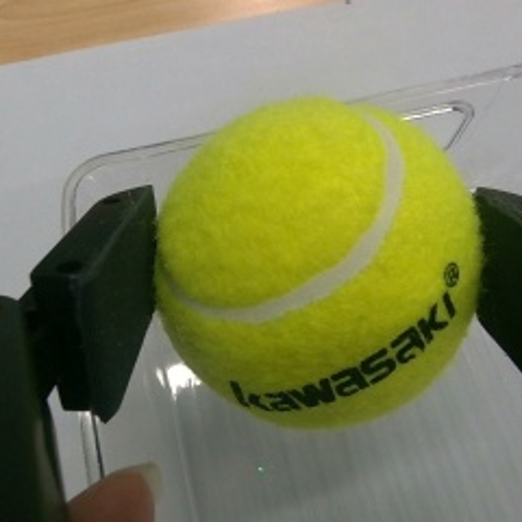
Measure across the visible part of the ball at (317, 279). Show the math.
Physical span ≈ 5.3 cm
Opposite edges: (305, 427), (332, 100)
Apparent span = √((332 - 305)² + (427 - 100)²) = 328 px
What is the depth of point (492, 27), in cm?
24.1
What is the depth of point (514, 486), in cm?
15.6
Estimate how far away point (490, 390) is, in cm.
16.8
